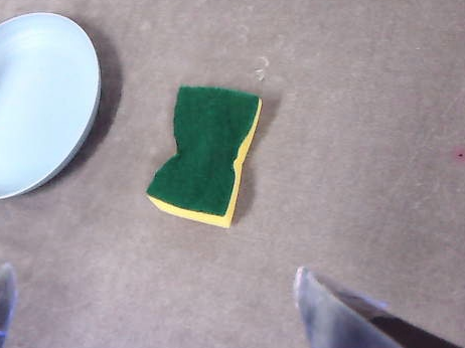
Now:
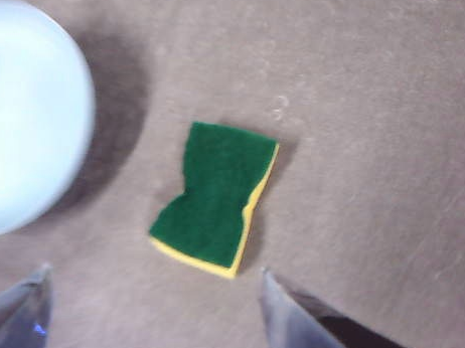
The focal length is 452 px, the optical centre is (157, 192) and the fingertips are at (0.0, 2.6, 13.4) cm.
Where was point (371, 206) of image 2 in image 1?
[353, 149]
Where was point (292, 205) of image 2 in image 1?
[279, 156]
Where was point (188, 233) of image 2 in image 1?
[183, 189]
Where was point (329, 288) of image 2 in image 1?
[319, 226]
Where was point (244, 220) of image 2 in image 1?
[234, 172]
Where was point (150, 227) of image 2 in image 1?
[147, 188]
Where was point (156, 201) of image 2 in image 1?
[152, 166]
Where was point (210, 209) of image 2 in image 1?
[202, 164]
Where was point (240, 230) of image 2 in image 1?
[231, 181]
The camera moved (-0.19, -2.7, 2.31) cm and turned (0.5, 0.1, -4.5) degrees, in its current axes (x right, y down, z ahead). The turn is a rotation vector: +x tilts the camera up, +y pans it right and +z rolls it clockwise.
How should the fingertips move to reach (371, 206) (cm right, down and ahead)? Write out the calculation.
In image 1: (353, 149)
Lens distortion: small
With the camera's turn undone = (353, 149) rotated by (-0.5, -0.1, 4.5) degrees = (355, 168)
Shift in y = 168 - 206 = -38 px
Pixels from centre = 168 - 192 = -24 px
Depth = (focal length × move down - pixels from centre × move ahead) / shift = (452 × (-2.7) - (-24) × 2.31) / (-38) = (-1220.4 - (-55.44)) / (-38) = -1164.96 / (-38) = 30.7 cm
Right of the camera = (x - centre x) × depth / focal length = (371 - 157) × 30.7 / 452 = 14.5 cm
Down from the camera = (y - centre y) × depth / focal length = (206 - 192) × 30.7 / 452 = 1.0 cm
Offset = (right, down, depth) - fingertips = (14.5, 1.0, 30.7) - (0.0, 2.6, 13.4) = (14.5, -1.6, 17.3) cm
If I closed now, would that point be between the fingertips? no
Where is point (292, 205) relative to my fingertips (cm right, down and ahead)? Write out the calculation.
In image 1: (279, 156)
Lens distortion: small
With the camera's turn undone = (279, 156) rotated by (-0.5, -0.1, 4.5) degrees = (280, 170)
Shift in y = 170 - 205 = -35 px
Pixels from centre = 170 - 192 = -22 px
Depth = (focal length × move down - pixels from centre × move ahead) / shift = (452 × (-2.7) - (-22) × 2.31) / (-35) = (-1220.4 - (-50.82)) / (-35) = -1169.58 / (-35) = 33.4 cm
Right of the camera = (x - centre x) × depth / focal length = (292 - 157) × 33.4 / 452 = 10.0 cm
Down from the camera = (y - centre y) × depth / focal length = (205 - 192) × 33.4 / 452 = 1.0 cm
Offset = (right, down, depth) - fingertips = (10.0, 1.0, 33.4) - (0.0, 2.6, 13.4) = (10.0, -1.6, 20.0) cm
If I closed now, would that point be between the fingertips? no
